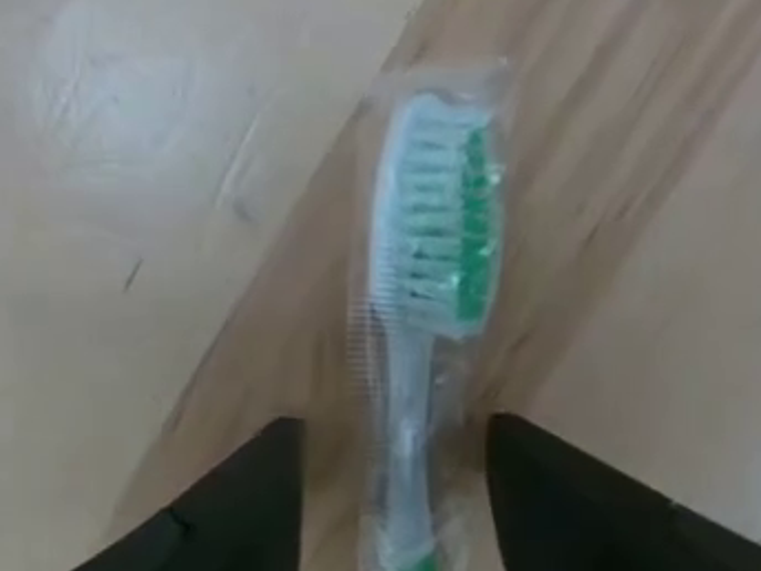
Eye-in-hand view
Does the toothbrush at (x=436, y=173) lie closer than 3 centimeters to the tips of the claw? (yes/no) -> No.
